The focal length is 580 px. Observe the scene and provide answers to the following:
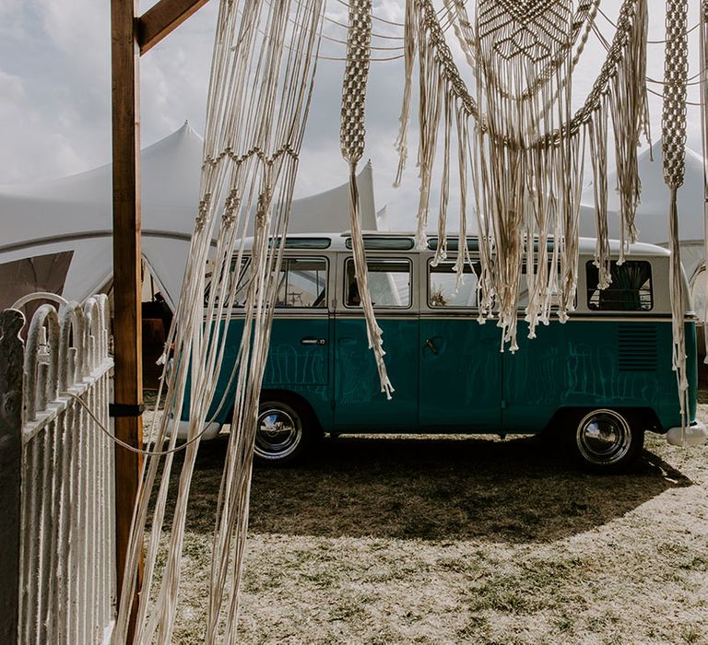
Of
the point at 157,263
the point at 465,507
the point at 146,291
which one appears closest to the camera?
the point at 465,507

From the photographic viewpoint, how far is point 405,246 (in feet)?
14.0

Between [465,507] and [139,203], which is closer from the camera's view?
[139,203]

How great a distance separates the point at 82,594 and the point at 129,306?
2.52ft

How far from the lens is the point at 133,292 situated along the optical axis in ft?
5.24

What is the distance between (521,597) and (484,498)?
48.1 inches

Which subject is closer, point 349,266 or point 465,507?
point 465,507

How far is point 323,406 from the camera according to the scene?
4.21 metres

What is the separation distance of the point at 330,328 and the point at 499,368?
1.25 metres

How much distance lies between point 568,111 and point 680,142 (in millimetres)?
203

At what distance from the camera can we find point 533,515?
348 cm

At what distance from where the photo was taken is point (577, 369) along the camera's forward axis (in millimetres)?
4133

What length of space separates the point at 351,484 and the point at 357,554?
1061mm

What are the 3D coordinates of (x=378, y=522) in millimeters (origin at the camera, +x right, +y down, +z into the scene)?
(142, 1168, 3373)

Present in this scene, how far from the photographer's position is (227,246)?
3.77 feet

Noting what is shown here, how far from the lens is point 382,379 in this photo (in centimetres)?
110

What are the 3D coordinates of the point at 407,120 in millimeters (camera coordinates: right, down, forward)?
(105, -400, 1146)

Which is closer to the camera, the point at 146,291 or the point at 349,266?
the point at 349,266

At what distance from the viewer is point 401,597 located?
101 inches

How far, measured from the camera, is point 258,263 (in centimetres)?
109

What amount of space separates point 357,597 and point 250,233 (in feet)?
13.9

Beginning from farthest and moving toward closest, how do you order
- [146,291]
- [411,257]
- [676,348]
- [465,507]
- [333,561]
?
1. [146,291]
2. [411,257]
3. [465,507]
4. [333,561]
5. [676,348]

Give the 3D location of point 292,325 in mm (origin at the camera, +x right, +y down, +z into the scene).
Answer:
(-449, 24, 4242)
